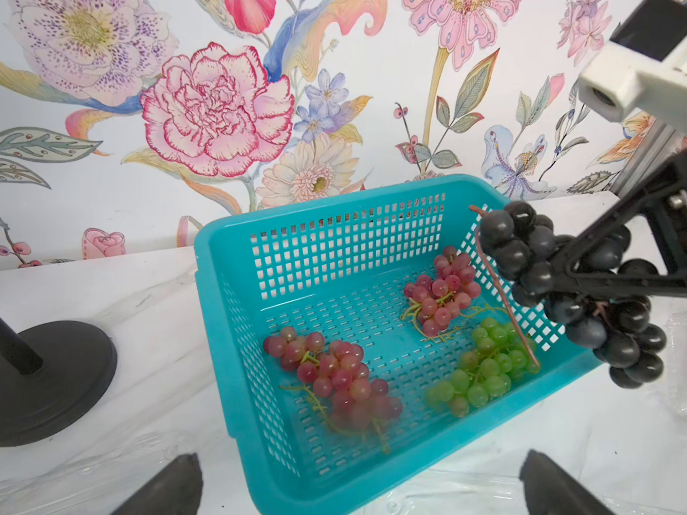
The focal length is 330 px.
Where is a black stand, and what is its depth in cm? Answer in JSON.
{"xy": [37, 383], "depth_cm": 28.3}
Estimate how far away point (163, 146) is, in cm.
36.1
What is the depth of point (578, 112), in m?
0.531
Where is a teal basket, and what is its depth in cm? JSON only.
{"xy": [313, 265], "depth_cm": 37.9}
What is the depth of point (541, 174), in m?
0.596
